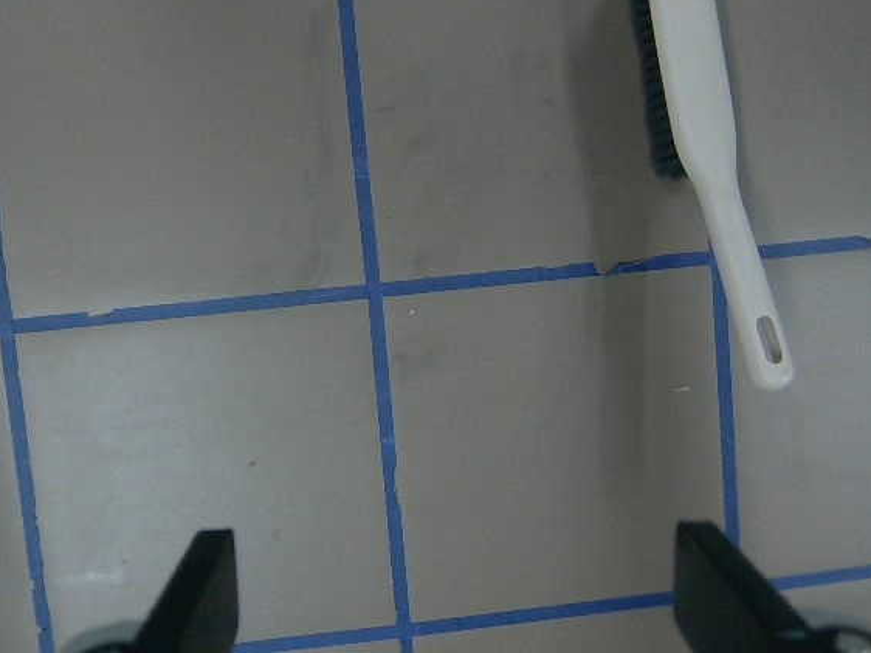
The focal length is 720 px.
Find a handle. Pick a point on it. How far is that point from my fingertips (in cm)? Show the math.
Where the fingertips would meet: at (453, 545), depth ≈ 16.0 cm
Handle: at (755, 318), depth ≈ 41.8 cm
Ahead = object depth - fingertip depth = 41.8 - 16.0 = 25.8 cm
Right of the fingertips ≈ 19.4 cm
Down from the fingertips ≈ -3.5 cm
Total distance = √(ahead² + right² + down²) = √(25.8² + 19.4² + (-3.5)²) = 32.5 cm
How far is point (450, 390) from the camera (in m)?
0.493
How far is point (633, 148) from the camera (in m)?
0.489
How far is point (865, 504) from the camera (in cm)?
51.5
